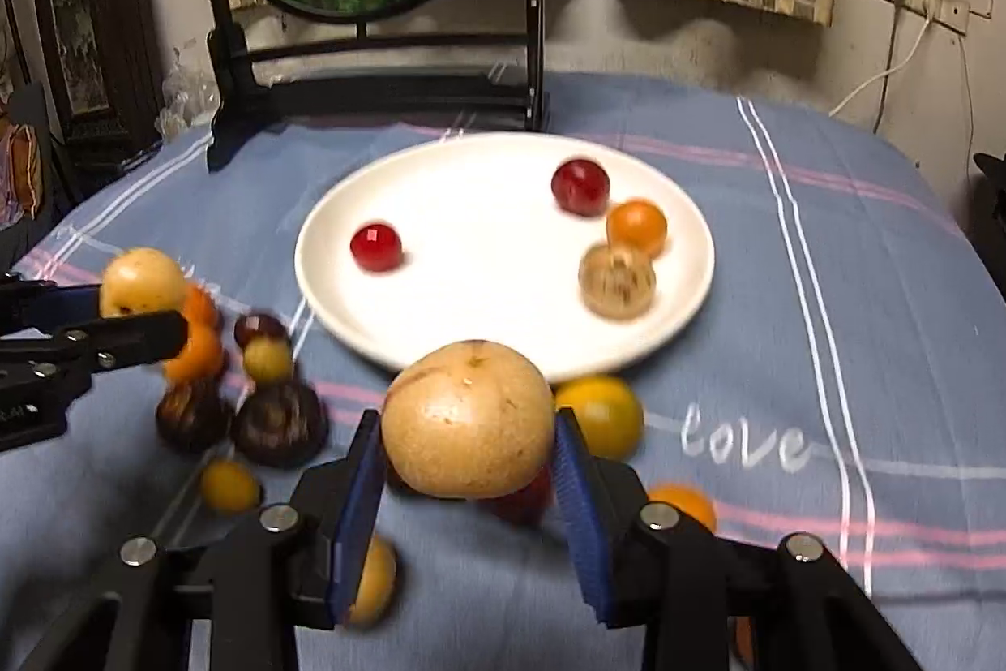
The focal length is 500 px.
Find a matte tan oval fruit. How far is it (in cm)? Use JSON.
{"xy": [467, 427], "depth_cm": 9.9}
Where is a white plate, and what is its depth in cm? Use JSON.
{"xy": [494, 255], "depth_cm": 32.1}
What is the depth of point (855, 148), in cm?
40.4
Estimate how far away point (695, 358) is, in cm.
24.4
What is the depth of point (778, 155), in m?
0.385
